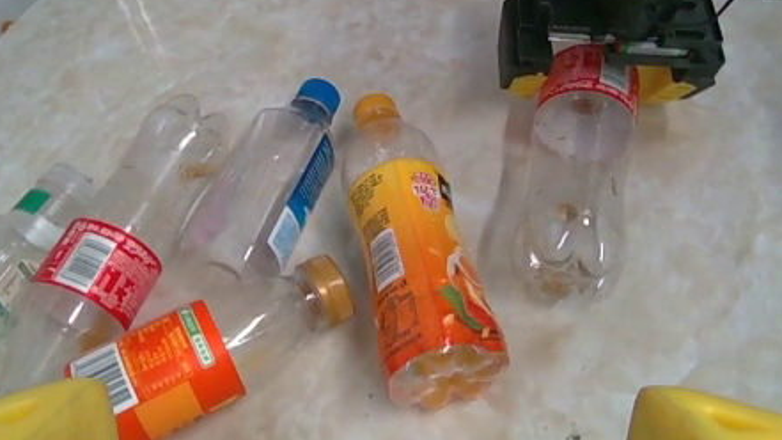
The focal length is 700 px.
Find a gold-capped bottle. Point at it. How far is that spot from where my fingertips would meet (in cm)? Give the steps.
Where the fingertips would meet: pixel (371, 418), depth: about 9.4 cm
Gold-capped bottle: pixel (183, 364), depth: about 34.3 cm
Forward = object depth - fingertip depth = 34.3 - 9.4 = 24.9 cm
Right of the fingertips: about -9.1 cm
Down from the fingertips: about 6.5 cm
Total distance = sqrt(forward^2 + right^2 + down^2) = sqrt(24.9^2 + (-9.1)^2 + 6.5^2) = 27.3 cm
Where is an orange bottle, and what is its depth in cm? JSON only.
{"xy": [422, 281], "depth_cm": 34.7}
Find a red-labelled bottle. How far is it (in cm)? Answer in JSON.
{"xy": [103, 267], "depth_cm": 39.2}
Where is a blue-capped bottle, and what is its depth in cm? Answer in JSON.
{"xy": [275, 192], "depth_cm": 42.7}
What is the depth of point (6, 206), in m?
0.515
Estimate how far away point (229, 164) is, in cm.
45.8
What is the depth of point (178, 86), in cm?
58.1
